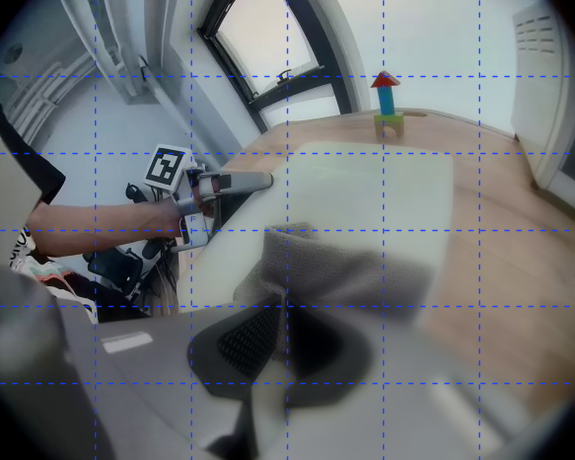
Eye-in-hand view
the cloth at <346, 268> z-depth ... 0.102m
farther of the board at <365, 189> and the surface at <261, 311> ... the board at <365, 189>
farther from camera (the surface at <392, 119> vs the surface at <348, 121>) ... the surface at <348, 121>
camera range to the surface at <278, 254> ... 0.110m
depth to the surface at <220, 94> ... 0.885m
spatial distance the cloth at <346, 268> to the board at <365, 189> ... 0.082m
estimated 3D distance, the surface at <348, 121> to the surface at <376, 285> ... 0.489m
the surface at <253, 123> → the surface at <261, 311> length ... 1.533m
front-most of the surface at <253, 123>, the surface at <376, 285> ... the surface at <376, 285>
